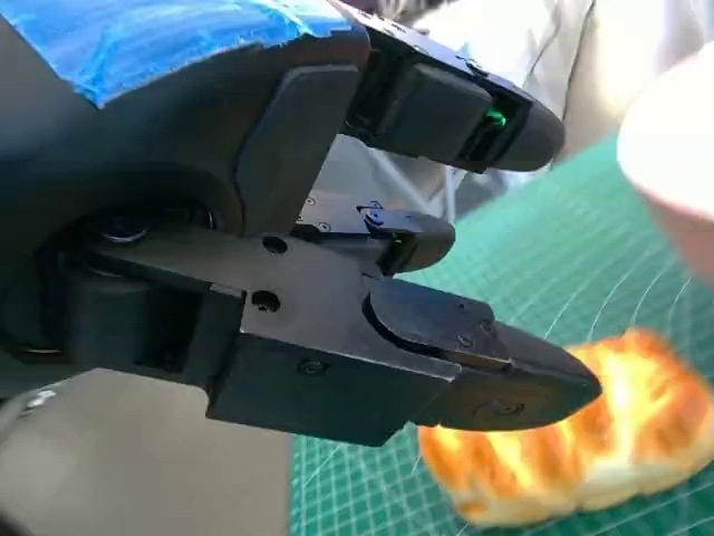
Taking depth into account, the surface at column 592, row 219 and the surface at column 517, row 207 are 7.6 cm apart.
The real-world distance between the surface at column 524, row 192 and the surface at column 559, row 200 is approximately 4.3 cm.
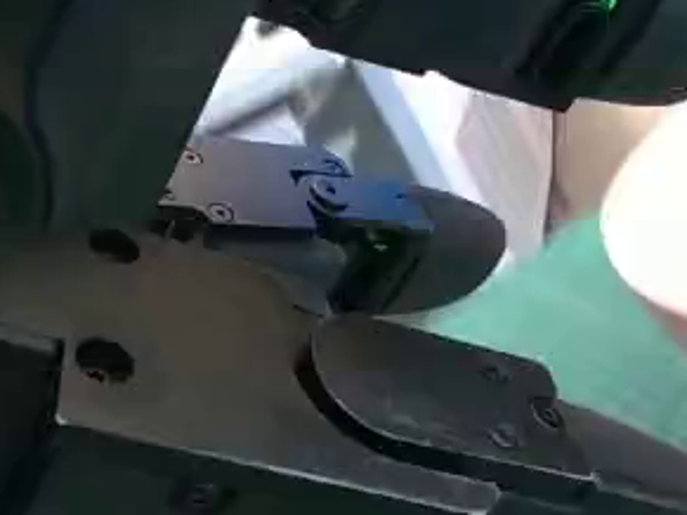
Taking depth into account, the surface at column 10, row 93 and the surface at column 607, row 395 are 37.6 cm apart.
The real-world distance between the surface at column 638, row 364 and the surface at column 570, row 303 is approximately 7.6 cm.
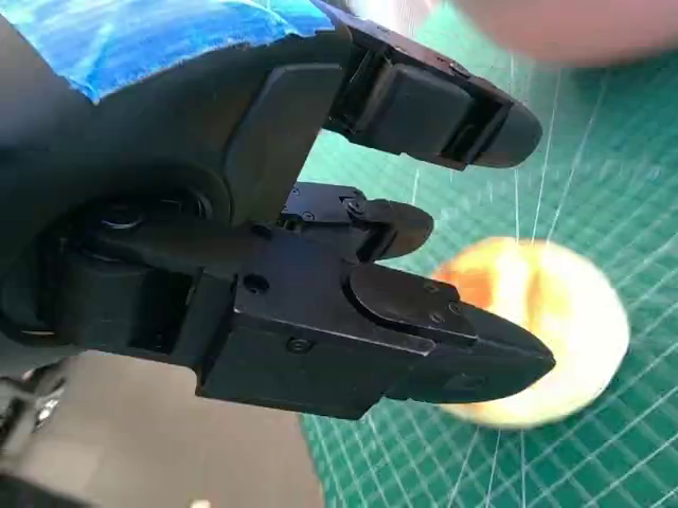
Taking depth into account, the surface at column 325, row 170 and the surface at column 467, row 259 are 26.9 cm apart.
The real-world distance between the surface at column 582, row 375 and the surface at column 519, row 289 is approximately 3.3 cm.
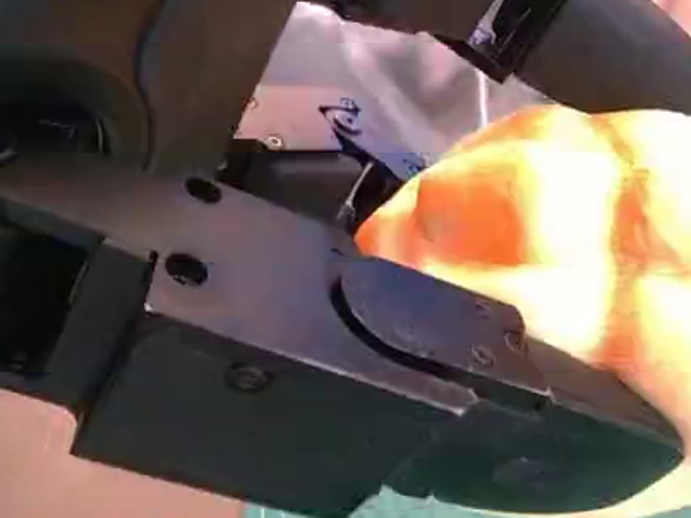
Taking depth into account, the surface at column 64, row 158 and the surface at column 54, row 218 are 0.8 cm apart.
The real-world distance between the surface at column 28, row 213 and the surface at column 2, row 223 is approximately 0.3 cm.
